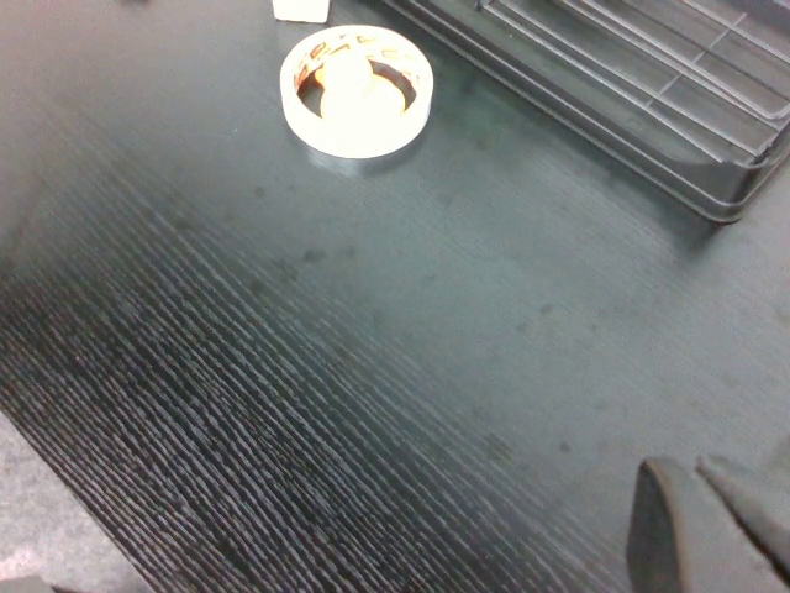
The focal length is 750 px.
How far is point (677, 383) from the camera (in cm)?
39.1
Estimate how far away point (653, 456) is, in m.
0.370
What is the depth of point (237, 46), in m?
0.485
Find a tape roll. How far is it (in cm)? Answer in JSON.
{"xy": [343, 141], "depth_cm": 44.0}
